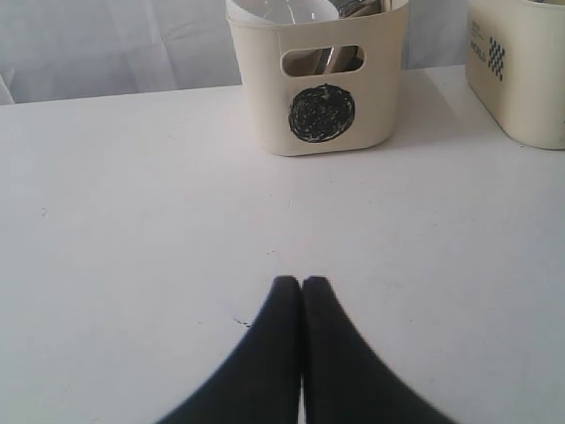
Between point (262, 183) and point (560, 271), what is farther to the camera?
point (262, 183)

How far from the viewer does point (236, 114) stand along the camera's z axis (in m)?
0.624

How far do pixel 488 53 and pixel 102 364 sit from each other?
475 millimetres

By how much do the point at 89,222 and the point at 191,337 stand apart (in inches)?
7.33

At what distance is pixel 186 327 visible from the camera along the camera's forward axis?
1.140ft

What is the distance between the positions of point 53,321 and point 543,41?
45.5 centimetres

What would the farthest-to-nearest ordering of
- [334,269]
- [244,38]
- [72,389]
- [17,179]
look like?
[17,179] > [244,38] > [334,269] > [72,389]

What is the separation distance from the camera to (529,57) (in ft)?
1.426

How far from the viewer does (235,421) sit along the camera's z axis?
0.065m

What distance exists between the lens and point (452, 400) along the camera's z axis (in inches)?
11.12

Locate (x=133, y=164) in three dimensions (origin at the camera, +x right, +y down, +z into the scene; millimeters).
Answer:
(-165, -53, 547)

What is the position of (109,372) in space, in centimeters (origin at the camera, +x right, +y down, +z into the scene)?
(-11.0, 10.2, 32.3)

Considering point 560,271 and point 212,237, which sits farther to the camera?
point 212,237

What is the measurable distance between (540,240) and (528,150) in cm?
14.4

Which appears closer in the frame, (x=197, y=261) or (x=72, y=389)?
(x=72, y=389)

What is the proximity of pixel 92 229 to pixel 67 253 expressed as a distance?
3.4cm

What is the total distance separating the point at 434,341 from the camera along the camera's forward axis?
316 millimetres

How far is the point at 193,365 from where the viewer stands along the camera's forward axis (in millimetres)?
321

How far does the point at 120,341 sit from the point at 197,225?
12.8 cm

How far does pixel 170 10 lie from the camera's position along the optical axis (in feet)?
2.342

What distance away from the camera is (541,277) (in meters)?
0.351

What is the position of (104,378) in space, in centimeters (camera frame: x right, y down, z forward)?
(-11.1, 10.4, 32.0)

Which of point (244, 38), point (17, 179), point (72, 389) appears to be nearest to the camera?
point (72, 389)
